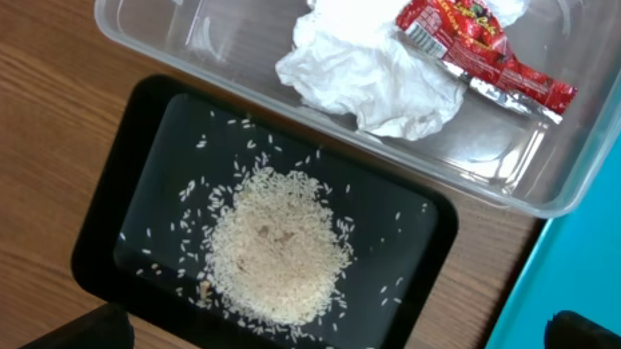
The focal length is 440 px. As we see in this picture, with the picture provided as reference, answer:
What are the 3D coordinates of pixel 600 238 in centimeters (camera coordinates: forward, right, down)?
(32.2, 22.7, 5.0)

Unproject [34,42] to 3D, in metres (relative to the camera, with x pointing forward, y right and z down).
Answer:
(0.411, -0.251, -0.121)

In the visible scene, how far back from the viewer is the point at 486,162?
335mm

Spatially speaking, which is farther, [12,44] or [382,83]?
[12,44]

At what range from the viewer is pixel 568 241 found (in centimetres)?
32.6

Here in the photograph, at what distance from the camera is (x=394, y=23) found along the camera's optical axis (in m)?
0.321

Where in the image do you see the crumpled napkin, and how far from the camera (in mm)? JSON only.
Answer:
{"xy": [353, 60], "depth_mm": 332}

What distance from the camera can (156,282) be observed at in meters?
0.395

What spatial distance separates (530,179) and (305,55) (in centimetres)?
20.1

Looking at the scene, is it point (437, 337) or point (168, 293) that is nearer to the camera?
point (437, 337)

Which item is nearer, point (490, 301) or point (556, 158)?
point (556, 158)

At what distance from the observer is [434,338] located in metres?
0.353

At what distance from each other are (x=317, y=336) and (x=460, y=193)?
170mm

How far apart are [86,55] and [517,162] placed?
38.2cm

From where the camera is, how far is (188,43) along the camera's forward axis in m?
0.373

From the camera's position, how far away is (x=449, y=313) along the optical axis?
0.350 meters

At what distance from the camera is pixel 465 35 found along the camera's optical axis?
305 mm

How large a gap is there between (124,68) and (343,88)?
7.86 inches

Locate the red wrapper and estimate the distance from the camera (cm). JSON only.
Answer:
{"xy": [480, 40], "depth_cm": 30.4}
